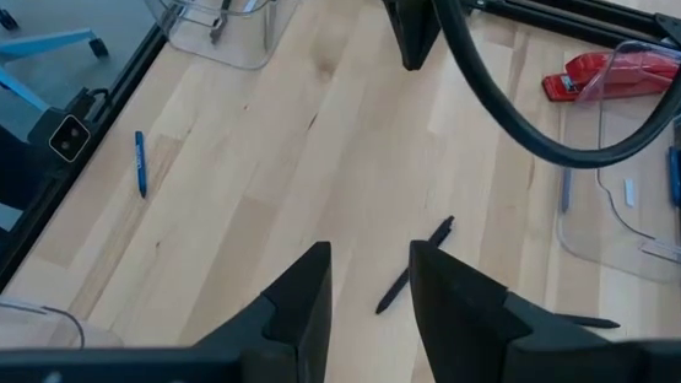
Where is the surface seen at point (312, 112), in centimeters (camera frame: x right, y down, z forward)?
(-3.7, -10.3, 52.0)

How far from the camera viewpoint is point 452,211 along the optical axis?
48.0 centimetres

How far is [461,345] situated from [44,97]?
1.698 m

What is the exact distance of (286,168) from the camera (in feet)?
1.591

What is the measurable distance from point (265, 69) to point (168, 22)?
14.0 centimetres

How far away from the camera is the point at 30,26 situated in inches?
58.28

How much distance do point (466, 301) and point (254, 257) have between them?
1.271 feet

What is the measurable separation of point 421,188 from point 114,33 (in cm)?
151.4

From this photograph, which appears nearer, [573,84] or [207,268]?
[207,268]

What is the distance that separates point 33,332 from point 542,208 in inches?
22.64

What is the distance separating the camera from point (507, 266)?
0.458m

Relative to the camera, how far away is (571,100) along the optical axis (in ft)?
1.831

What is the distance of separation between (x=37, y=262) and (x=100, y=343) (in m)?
0.116

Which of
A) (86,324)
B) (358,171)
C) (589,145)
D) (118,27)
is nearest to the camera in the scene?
(86,324)

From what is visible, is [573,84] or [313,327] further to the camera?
[573,84]

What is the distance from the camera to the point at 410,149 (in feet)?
1.673

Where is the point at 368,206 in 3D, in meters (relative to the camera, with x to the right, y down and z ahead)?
(0.033, 0.018, 0.474)

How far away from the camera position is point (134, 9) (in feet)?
5.105

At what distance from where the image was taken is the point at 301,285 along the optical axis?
7.7 centimetres

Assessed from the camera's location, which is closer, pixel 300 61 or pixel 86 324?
pixel 86 324

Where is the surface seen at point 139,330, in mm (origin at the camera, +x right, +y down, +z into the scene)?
(-203, 140, 398)

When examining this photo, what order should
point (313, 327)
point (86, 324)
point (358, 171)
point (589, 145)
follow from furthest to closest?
point (589, 145)
point (358, 171)
point (86, 324)
point (313, 327)

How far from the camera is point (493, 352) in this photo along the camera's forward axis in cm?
6.4
